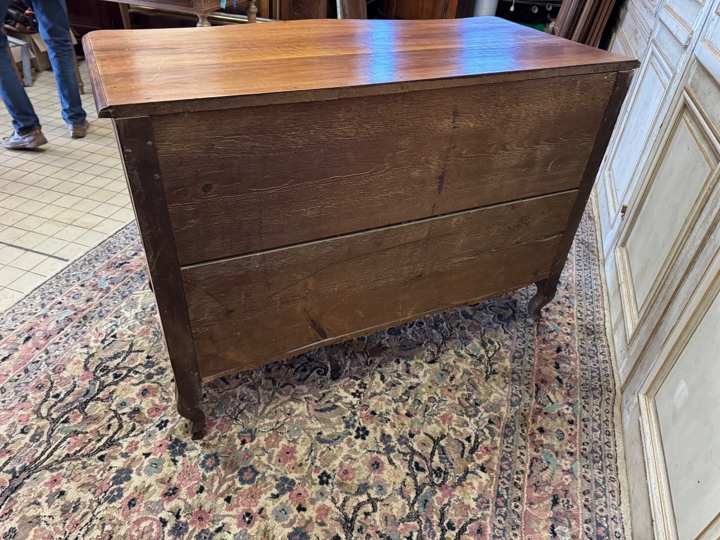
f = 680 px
The vector from the carved foot at (191, 414) to the wooden corner post at (162, 260) has a length of 0.46m.
Comparing the wooden corner post at (162, 260) and the carved foot at (191, 414), the smaller distance from the camera belongs to the wooden corner post.
The distance of point (485, 273) from point (584, 297) is about 0.55m.
Point (5, 455) has a depth from the camera of 1.68m.
